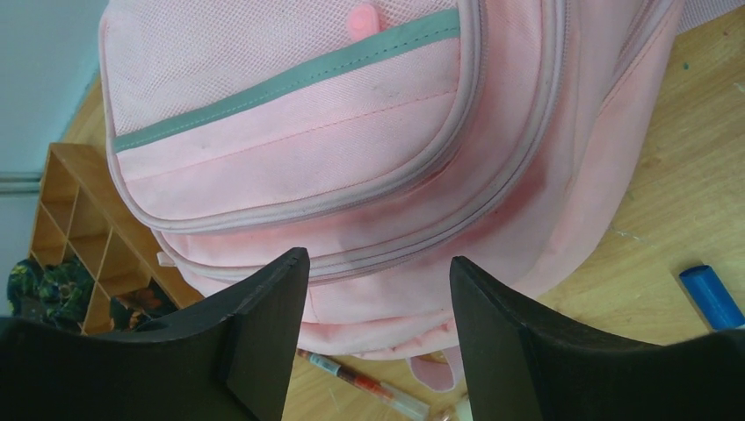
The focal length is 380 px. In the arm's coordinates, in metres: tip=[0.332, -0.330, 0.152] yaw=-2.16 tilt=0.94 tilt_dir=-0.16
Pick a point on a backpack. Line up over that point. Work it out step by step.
Backpack: pixel (396, 135)
Going straight down, the gripper lands at: (392, 257)
Gap right in the image ≈ 0.010 m
Gap up in the image ≈ 0.049 m
Image right, in the arm's axes = (cos(yaw), sin(yaw)) = (cos(-2.16), sin(-2.16)) = (-0.556, -0.831)
Image up, in the arm's axes = (-sin(yaw), cos(yaw)) = (0.831, -0.556)
Move = gap right · image right + gap up · image up = 0.010 · (-0.556, -0.831) + 0.049 · (0.831, -0.556) = (0.035, -0.036) m
New position = tip + move = (0.332, -0.330) + (0.035, -0.036) = (0.367, -0.366) m
Length of the move = √(0.035² + (-0.036)²) = 0.050 m
Lined up before the move (within 0.02 m)? 0.050 ≥ 0.02, so no
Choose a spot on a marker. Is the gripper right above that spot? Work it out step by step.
Marker: pixel (394, 398)
Going straight down, the gripper lands at: (392, 257)
Gap right in the image ≈ -0.061 m
Gap up in the image ≈ -0.136 m
Image right, in the arm's axes = (cos(yaw), sin(yaw)) = (cos(-2.16), sin(-2.16)) = (-0.556, -0.831)
Image up, in the arm's axes = (-sin(yaw), cos(yaw)) = (0.831, -0.556)
Move = gap right · image right + gap up · image up = -0.061 · (-0.556, -0.831) + (-0.136) · (0.831, -0.556) = (-0.079, 0.126) m
New position = tip + move = (0.332, -0.330) + (-0.079, 0.126) = (0.253, -0.204) m
Length of the move = √((-0.079)² + 0.126²) = 0.149 m
Lined up (within 0.02 m)? 0.149 ≥ 0.02, so no
